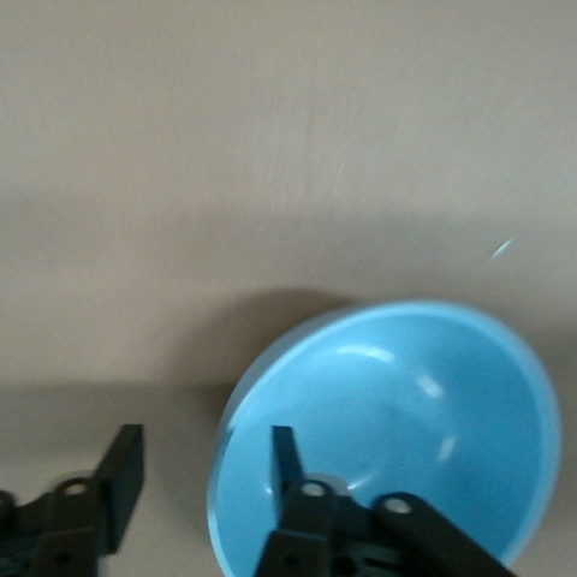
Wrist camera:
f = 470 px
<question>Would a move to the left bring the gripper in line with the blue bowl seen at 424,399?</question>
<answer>no</answer>
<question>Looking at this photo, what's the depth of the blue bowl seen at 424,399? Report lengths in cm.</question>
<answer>19.7 centimeters</answer>
